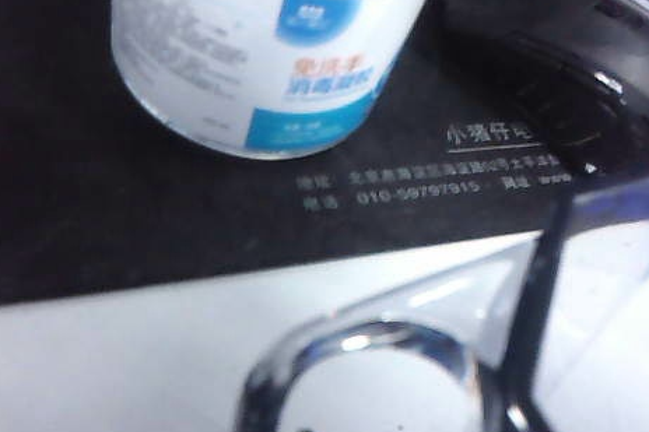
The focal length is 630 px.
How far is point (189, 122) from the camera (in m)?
0.170
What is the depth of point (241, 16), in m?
0.139
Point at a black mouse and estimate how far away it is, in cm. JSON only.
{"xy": [613, 94], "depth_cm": 21.5}
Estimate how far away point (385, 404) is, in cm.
15.7
